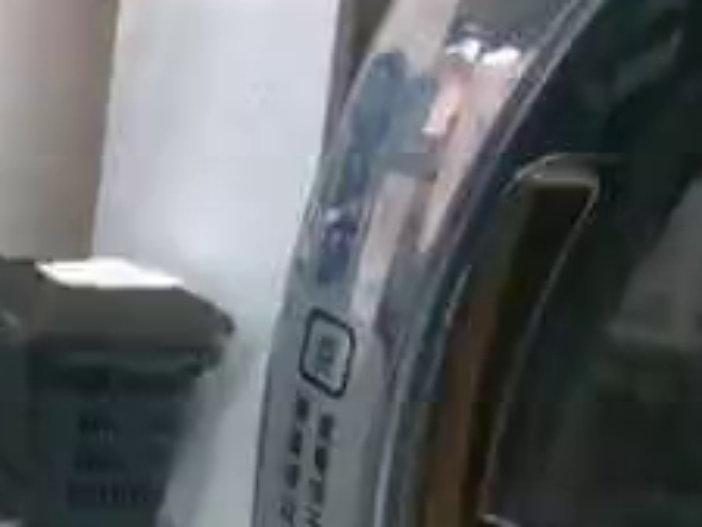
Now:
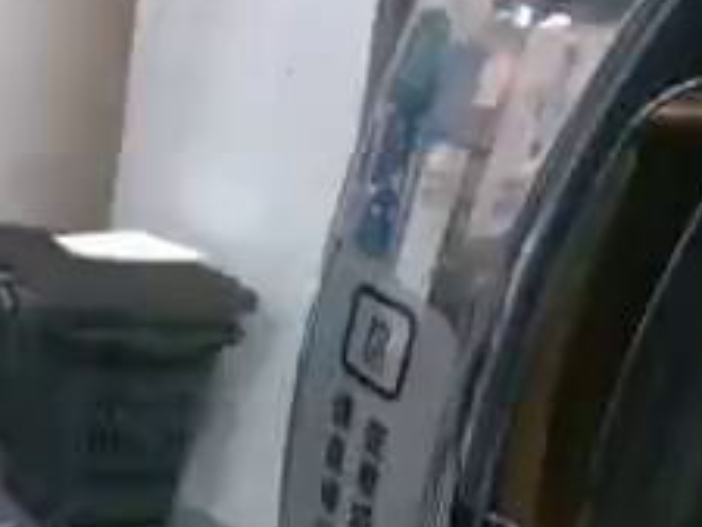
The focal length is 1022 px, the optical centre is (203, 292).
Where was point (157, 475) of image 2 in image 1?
[141, 493]
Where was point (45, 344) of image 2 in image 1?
[31, 368]
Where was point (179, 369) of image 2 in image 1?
[160, 390]
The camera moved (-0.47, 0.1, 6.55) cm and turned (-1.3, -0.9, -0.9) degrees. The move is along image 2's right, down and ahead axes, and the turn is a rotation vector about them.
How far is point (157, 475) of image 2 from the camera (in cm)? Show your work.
In image 1: (141, 493)
Lens distortion: small
Corrected for the turn = (141, 493) rotated by (1.3, 0.9, 0.9) degrees = (154, 468)
Disparity in y = 468 - 475 = -7 px, too small to triangulate
Depth ≈ 161.3 cm
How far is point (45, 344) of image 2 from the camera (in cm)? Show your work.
In image 1: (31, 368)
Lens distortion: small
Corrected for the turn = (31, 368) rotated by (1.3, 0.9, 0.9) degrees = (47, 342)
Disparity in x = 47 - 45 = 2 px, too small to triangulate
Depth ≈ 150.9 cm
